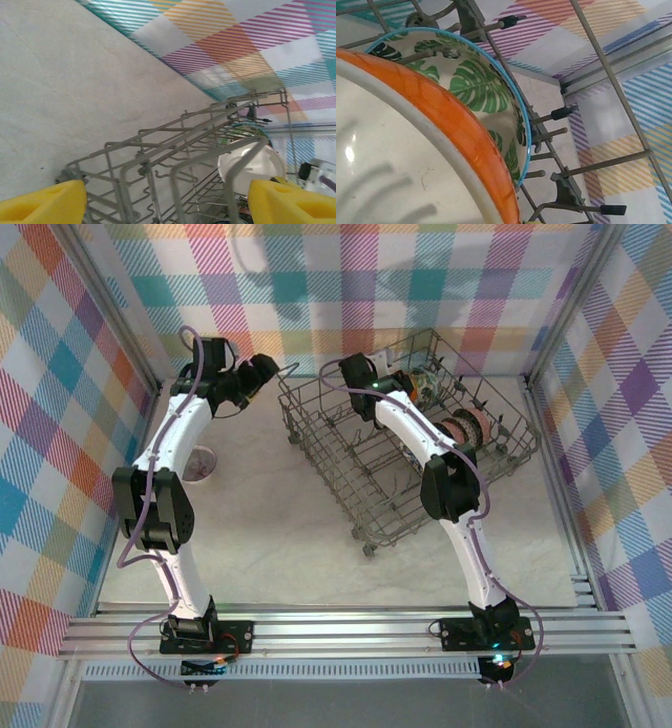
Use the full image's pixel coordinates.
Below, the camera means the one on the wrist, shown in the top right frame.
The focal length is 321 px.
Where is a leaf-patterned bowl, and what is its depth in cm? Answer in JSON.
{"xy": [480, 85], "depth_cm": 21.8}
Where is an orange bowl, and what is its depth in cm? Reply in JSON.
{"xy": [484, 159], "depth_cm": 7.5}
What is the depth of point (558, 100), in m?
0.511
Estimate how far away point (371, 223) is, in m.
0.140
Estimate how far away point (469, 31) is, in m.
0.279
